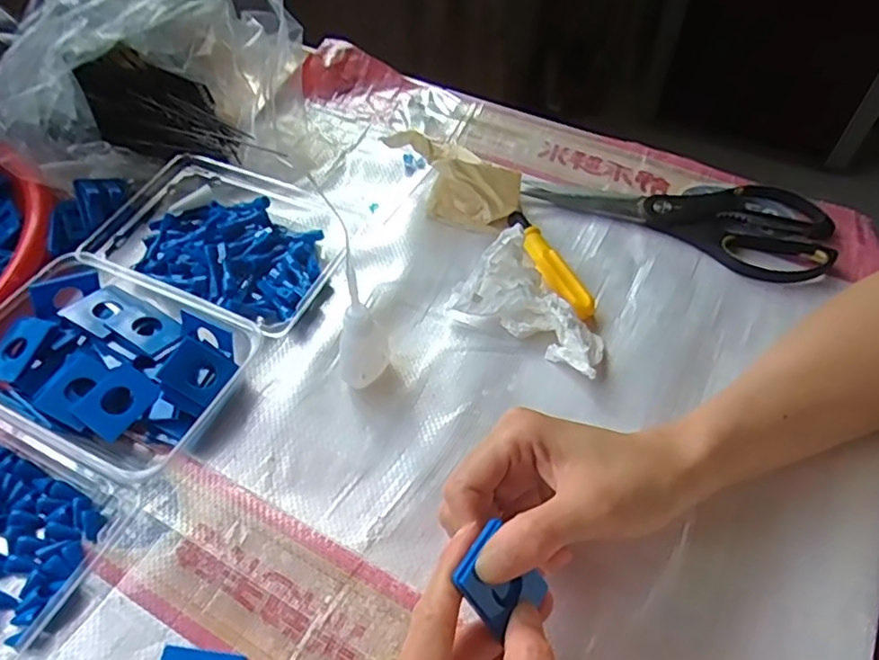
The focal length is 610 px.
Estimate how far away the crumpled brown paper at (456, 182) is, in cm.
45.3
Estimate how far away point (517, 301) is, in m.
0.365
